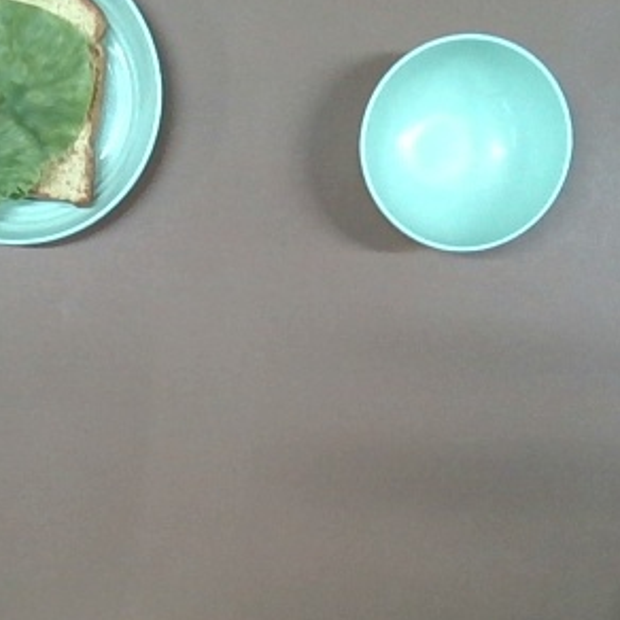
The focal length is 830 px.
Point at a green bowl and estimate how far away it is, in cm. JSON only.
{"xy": [468, 139], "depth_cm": 56.3}
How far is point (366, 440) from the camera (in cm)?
60.6
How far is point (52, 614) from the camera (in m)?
0.625
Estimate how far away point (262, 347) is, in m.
0.596
